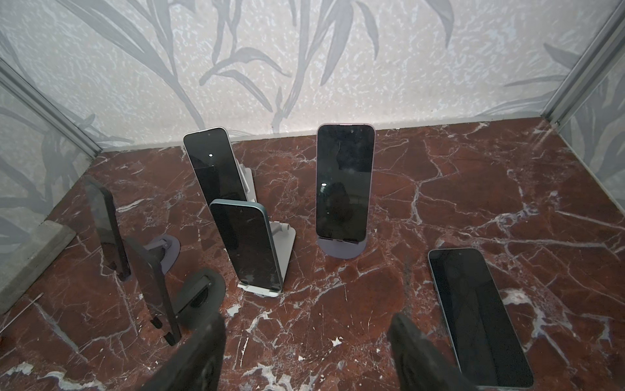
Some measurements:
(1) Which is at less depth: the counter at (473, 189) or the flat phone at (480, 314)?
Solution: the flat phone
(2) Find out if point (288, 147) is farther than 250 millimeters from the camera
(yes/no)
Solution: yes
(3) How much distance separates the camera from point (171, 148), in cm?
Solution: 60.3 centimeters
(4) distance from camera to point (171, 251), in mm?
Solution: 414 millimeters
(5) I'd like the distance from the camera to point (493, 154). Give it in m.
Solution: 0.409 meters
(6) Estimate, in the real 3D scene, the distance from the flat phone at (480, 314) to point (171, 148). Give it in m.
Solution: 0.718 meters
